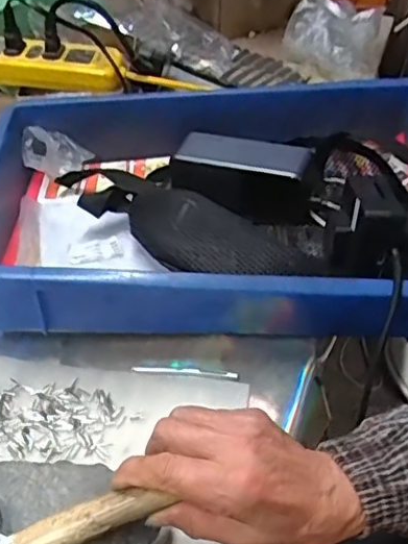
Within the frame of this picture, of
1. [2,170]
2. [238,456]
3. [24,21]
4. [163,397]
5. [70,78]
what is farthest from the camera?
[24,21]

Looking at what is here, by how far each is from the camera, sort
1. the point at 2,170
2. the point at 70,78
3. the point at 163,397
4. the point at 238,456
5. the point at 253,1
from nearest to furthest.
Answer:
1. the point at 238,456
2. the point at 163,397
3. the point at 2,170
4. the point at 70,78
5. the point at 253,1

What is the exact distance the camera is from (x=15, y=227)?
1.886 ft

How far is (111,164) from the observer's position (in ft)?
2.247

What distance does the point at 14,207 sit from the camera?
586 mm

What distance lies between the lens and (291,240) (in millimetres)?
587

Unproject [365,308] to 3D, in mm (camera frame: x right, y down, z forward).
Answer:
(120, 30, 459)

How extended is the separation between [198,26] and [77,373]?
1.803ft

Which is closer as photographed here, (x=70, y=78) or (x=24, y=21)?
(x=70, y=78)

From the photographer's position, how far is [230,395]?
18.20 inches

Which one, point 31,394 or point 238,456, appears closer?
point 238,456

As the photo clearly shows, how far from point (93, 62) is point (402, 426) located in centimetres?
50.5

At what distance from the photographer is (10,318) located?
0.469 m

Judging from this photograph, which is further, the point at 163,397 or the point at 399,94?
the point at 399,94

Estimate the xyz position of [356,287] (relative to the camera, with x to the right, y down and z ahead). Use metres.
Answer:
(0.109, 0.013, 0.445)

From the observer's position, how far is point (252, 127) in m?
0.664

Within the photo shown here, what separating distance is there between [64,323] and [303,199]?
0.830ft

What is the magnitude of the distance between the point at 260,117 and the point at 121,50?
0.168 m

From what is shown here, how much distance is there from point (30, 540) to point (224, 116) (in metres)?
0.475

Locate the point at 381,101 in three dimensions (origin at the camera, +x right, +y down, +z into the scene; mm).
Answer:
(173, -164, 636)

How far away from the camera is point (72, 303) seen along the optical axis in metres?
0.458

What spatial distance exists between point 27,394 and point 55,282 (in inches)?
4.03

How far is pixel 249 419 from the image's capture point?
0.330 m
